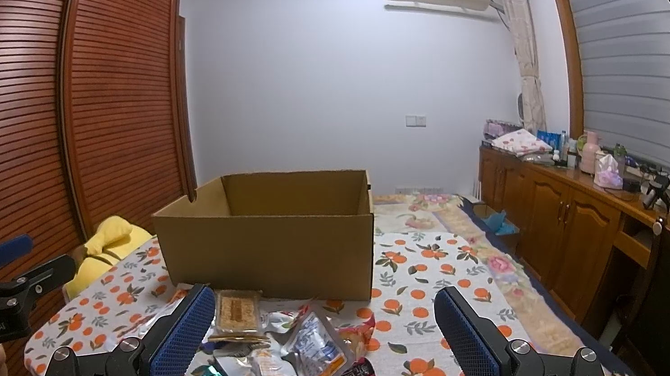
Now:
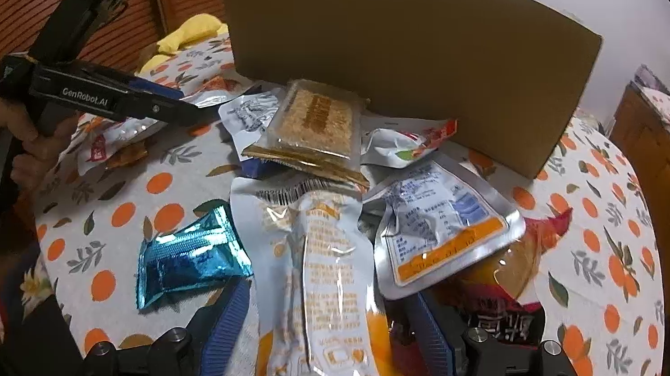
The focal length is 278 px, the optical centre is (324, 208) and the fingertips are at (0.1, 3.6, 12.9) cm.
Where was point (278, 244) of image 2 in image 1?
[247, 374]
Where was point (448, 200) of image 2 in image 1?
[320, 347]
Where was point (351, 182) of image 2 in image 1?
[262, 341]
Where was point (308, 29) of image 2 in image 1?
[217, 257]
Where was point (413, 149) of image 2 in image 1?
[290, 322]
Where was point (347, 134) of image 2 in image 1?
[253, 318]
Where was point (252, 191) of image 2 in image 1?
[224, 355]
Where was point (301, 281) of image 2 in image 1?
out of view
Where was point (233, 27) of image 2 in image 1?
[167, 255]
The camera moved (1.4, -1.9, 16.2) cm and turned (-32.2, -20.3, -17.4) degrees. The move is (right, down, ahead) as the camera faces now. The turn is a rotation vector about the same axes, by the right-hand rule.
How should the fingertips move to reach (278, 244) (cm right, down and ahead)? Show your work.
Match in image 1: (247, 374)
Lens distortion: too large to triangulate
Estimated depth ≈ 12.8 cm
Right of the camera = (x - centre x) × depth / focal length = (278 - 324) × 12.8 / 278 = -2.1 cm
Down from the camera = (y - centre y) × depth / focal length = (244 - 208) × 12.8 / 278 = 1.7 cm
Offset = (right, down, depth) - fingertips = (-2.1, 1.7, 12.8) - (0.1, 3.6, 12.9) = (-2.2, -1.9, -0.1) cm
If I closed now, would that point be between the fingertips? no
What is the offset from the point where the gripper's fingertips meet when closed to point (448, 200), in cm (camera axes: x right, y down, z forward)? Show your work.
Match in image 1: (320, 347)
Lens distortion: too large to triangulate
Estimated depth ≈ 11.7 cm
Right of the camera ≈ 5.6 cm
Down from the camera ≈ -0.3 cm
Offset = (right, down, depth) - fingertips = (5.6, -0.3, 11.7) - (0.1, 3.6, 12.9) = (5.5, -3.9, -1.2) cm
If I closed now, would that point be between the fingertips? no
